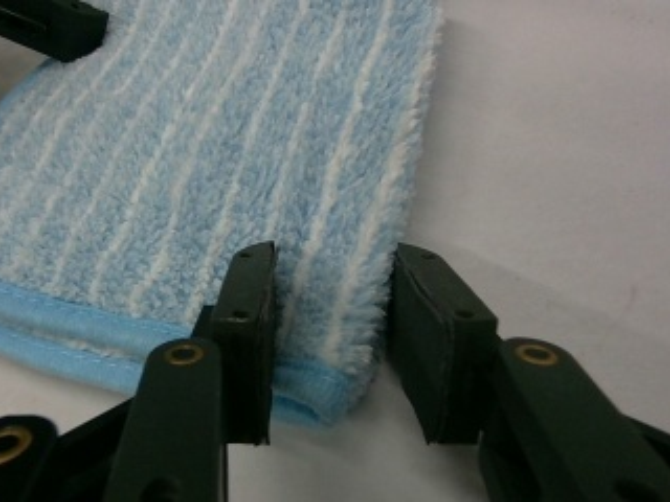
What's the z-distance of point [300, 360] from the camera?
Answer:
I'd estimate 86 mm.
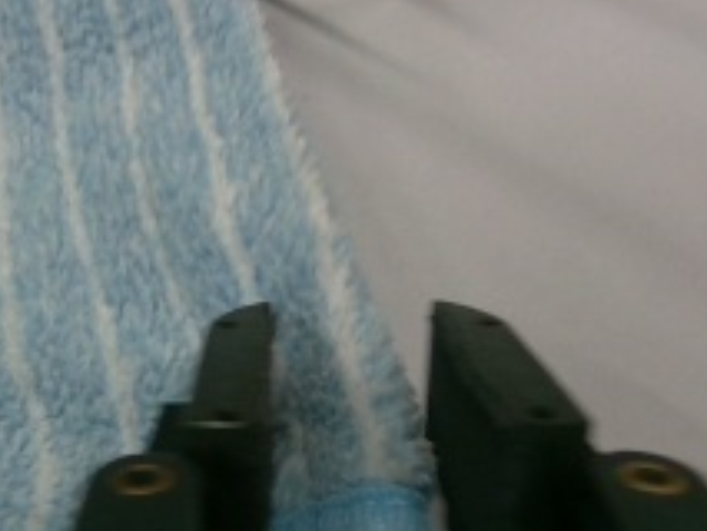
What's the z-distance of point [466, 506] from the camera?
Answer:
I'd estimate 79 mm.
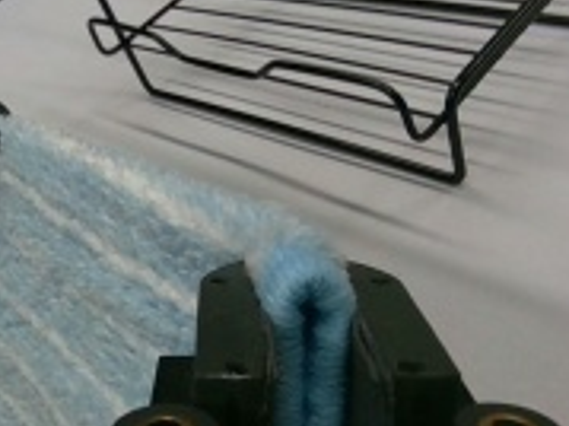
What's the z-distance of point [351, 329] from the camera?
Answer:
I'd estimate 90 mm.
